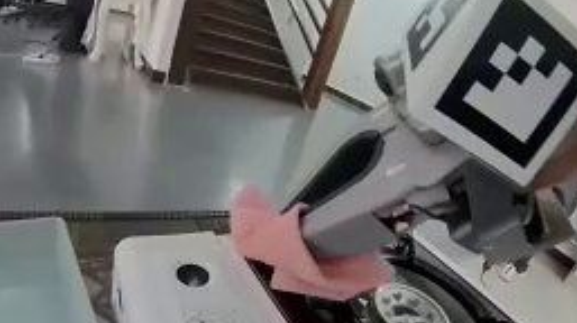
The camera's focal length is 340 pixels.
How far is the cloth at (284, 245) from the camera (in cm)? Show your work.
Real size ≈ 10.0 cm
Edge pixels: (230, 213), (362, 293)
Size in pixels = √((362 − 230)² + (293 − 213)²) = 154 px
Distance = focal length × real size ÷ size in pixels = 340 × 10.0 ÷ 154 = 22.1 cm
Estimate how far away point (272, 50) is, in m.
3.481
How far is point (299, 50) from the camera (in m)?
3.535
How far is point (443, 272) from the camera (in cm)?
31.5
